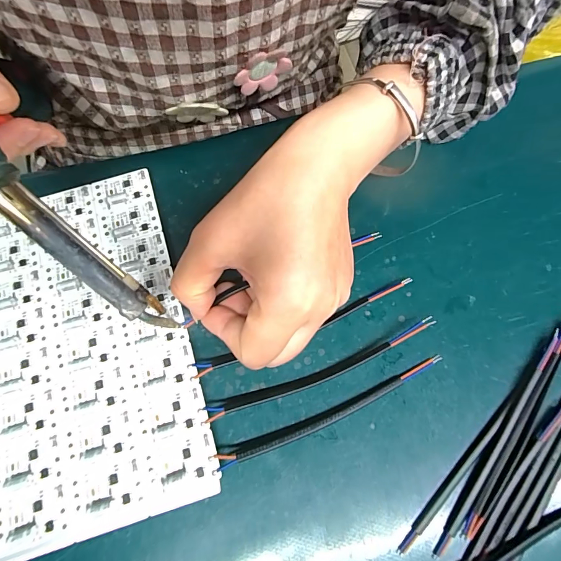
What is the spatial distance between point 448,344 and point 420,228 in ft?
0.259

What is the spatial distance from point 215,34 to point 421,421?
0.780ft

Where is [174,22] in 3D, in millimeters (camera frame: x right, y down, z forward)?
(-52, -126, 172)

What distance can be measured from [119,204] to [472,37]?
235 mm

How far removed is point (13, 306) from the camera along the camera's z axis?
22.0 centimetres

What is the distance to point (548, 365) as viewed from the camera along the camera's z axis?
20.5 cm

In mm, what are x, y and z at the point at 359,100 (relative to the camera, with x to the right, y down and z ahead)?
(42, -96, 187)

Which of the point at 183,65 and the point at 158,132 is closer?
the point at 183,65

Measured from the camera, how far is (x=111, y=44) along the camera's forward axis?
0.179 m

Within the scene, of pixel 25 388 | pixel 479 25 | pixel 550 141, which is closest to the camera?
pixel 479 25

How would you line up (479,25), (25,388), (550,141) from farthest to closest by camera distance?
1. (550,141)
2. (25,388)
3. (479,25)

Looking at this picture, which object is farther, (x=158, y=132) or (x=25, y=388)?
(x=158, y=132)

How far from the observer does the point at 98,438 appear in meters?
0.196

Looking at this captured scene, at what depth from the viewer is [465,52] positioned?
7.97 inches

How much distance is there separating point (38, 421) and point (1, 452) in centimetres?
2.3

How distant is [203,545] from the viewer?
7.35 inches

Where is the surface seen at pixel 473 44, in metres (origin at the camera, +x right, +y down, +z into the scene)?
(0.108, -0.132, 0.197)

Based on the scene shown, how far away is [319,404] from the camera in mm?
207

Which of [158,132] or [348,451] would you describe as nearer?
[348,451]

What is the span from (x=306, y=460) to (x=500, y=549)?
0.346 feet

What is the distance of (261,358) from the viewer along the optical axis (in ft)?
0.573

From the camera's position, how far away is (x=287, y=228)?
6.39 inches

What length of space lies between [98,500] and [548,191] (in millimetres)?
338
